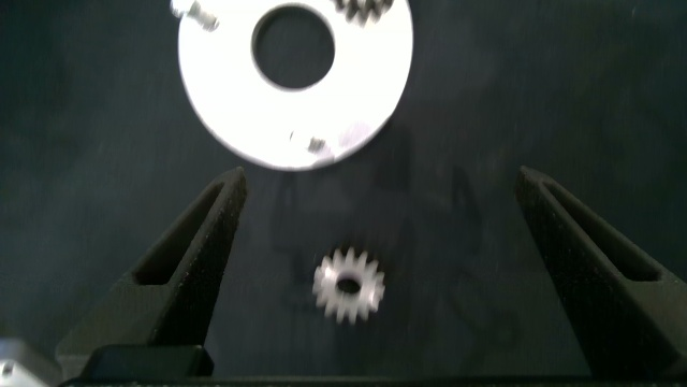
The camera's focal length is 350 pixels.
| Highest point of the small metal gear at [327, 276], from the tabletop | 1.9 centimetres |
